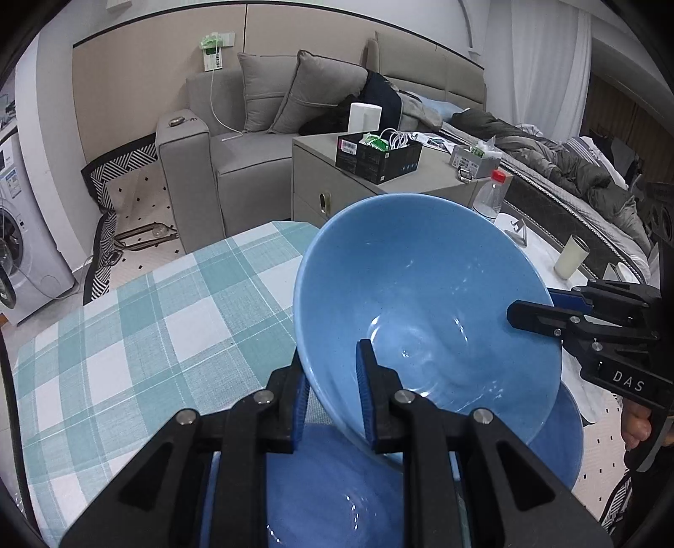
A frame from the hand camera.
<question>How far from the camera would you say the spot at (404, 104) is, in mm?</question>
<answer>The spot at (404, 104) lies at roughly 1064 millimetres from the camera.</answer>
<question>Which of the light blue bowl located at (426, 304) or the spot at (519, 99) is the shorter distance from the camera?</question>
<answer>Looking at the light blue bowl located at (426, 304) and the spot at (519, 99), the camera sits closer to the light blue bowl located at (426, 304).</answer>
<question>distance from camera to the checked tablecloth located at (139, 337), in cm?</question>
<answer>From where the picture was taken, the checked tablecloth located at (139, 337) is about 26.7 centimetres away.</answer>
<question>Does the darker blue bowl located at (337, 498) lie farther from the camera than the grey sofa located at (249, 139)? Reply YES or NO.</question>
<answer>NO</answer>
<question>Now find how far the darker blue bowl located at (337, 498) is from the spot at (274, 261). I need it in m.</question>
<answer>Taking depth into account, the spot at (274, 261) and the darker blue bowl located at (337, 498) are 0.324 metres apart.</answer>
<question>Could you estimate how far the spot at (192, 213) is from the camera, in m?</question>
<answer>Along the camera's viewing axis, the spot at (192, 213) is 0.841 metres out.</answer>
